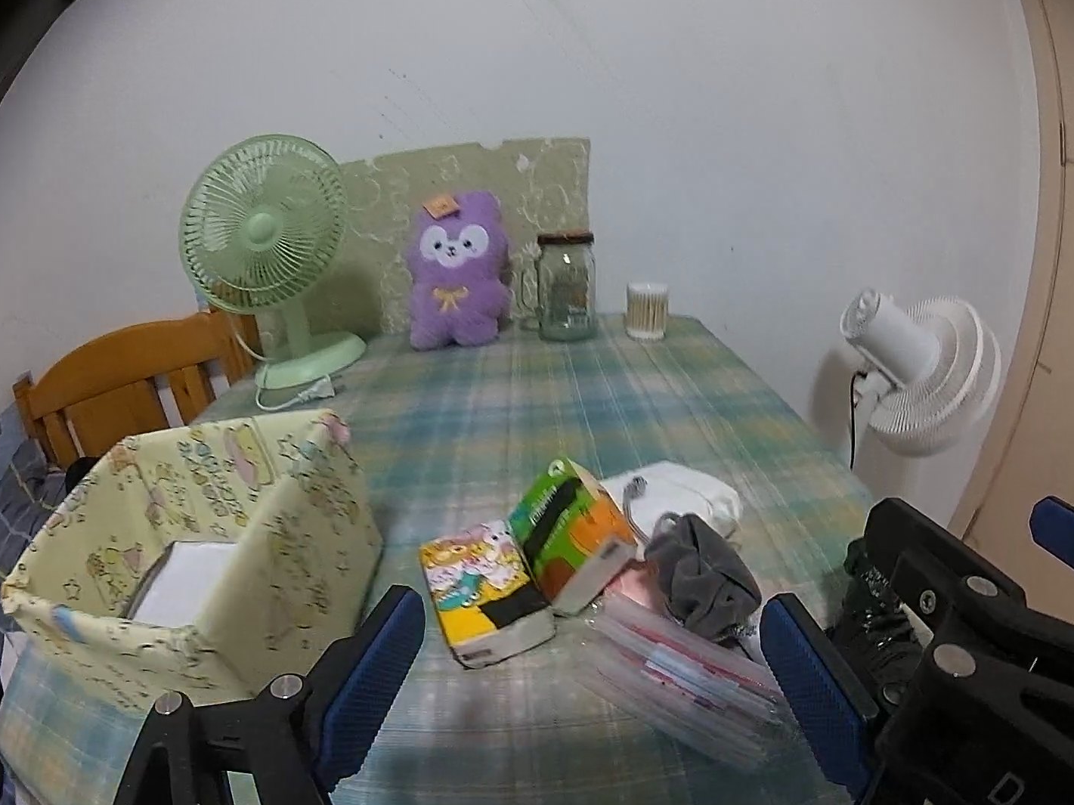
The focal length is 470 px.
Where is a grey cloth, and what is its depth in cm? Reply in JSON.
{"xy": [707, 585], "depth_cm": 17.9}
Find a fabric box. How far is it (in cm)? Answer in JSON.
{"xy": [275, 602], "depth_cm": 14.1}
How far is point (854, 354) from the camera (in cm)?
77.8
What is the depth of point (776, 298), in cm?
70.6
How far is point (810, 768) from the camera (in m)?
0.151
